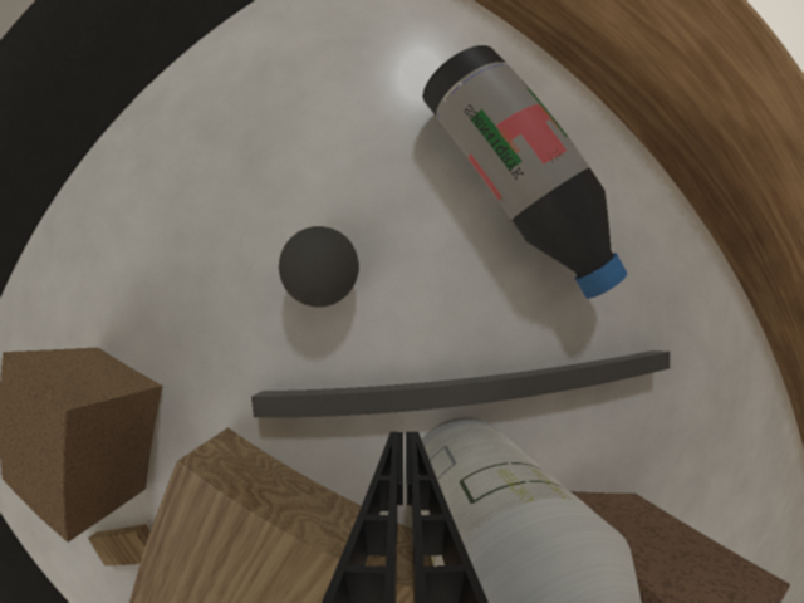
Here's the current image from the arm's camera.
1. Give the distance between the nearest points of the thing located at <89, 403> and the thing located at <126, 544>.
3.3 centimetres
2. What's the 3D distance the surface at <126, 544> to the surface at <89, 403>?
15.1 centimetres
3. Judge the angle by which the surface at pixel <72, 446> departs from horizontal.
90 degrees
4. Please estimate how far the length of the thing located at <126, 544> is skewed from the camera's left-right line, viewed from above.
23 degrees
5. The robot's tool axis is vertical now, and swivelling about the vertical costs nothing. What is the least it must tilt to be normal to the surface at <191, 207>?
0 degrees
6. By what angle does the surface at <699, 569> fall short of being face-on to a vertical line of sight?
90 degrees
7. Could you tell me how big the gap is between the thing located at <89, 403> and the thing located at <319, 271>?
11.1 centimetres
